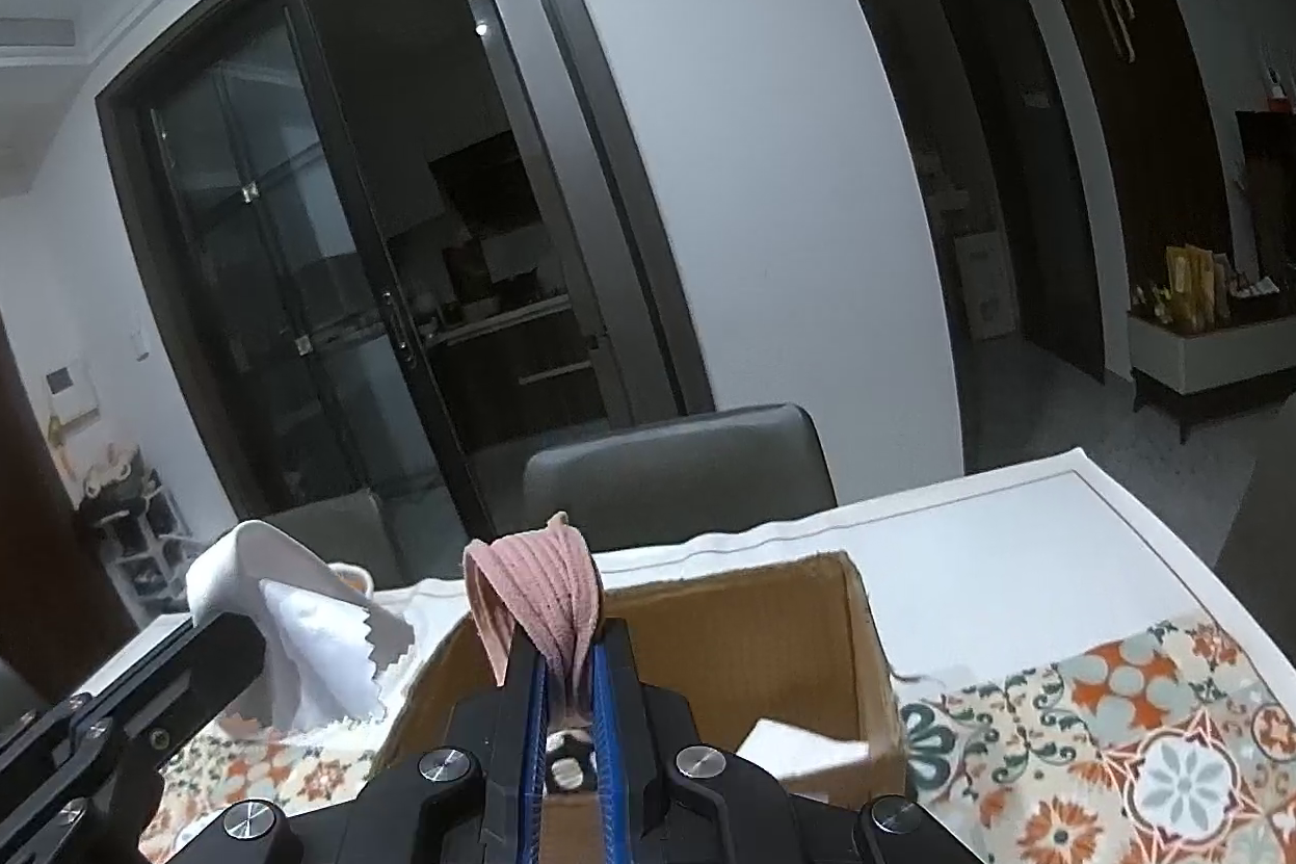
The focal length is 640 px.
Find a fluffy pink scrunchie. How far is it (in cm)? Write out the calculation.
Pixel: (535, 581)
Edge pixels: (515, 534), (575, 719)
Size in pixels = √((575 - 515)² + (719 - 534)²) = 194 px
True size ≈ 3.7 cm
Depth = focal length · true size / size in pixels = 640 · 3.7 / 194 = 12.2 cm
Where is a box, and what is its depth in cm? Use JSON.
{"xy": [784, 643], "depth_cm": 34.0}
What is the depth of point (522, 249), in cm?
368.6
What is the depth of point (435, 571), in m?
2.009
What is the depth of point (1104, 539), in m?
0.414
